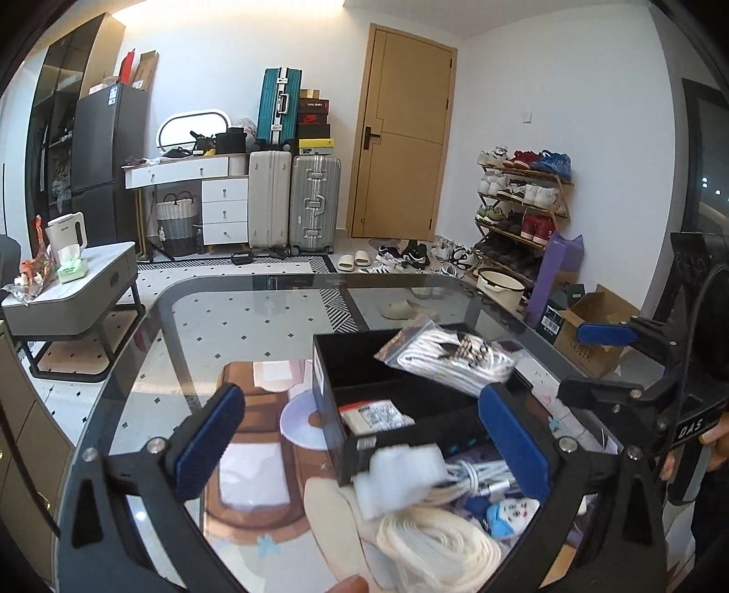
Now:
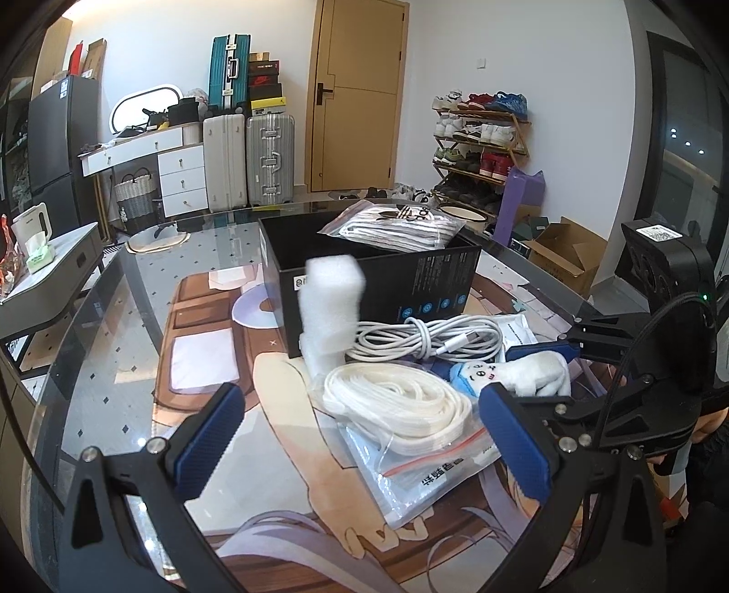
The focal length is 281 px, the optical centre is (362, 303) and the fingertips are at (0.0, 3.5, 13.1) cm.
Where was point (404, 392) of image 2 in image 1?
[449, 543]
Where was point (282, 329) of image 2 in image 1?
[333, 454]
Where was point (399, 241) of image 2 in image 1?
[457, 381]
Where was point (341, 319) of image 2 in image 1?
[416, 498]
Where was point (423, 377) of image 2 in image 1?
[465, 526]
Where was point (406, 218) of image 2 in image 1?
[466, 355]
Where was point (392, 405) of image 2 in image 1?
[438, 559]
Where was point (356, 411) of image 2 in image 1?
[409, 562]
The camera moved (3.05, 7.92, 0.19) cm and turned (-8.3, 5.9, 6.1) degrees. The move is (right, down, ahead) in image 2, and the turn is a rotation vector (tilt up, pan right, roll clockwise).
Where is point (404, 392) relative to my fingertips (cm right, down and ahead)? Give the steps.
In image 1: (449, 543)
Lens distortion: too large to triangulate
Depth by eye: about 14.4 cm
Right of the camera: about 2.3 cm
Down from the camera: about 4.7 cm
From the fingertips = (right, down, depth) - fingertips = (2.3, 4.7, 14.4) - (0.0, 3.5, 13.1) = (2.3, 1.2, 1.3) cm
Between the fingers? maybe
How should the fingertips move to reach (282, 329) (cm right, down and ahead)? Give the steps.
In image 1: (333, 454)
Lens distortion: too large to triangulate
Depth by eye: about 20.3 cm
Right of the camera: about -6.0 cm
Down from the camera: about 1.9 cm
From the fingertips = (right, down, depth) - fingertips = (-6.0, 1.9, 20.3) - (0.0, 3.5, 13.1) = (-6.0, -1.6, 7.2) cm
Between the fingers? no
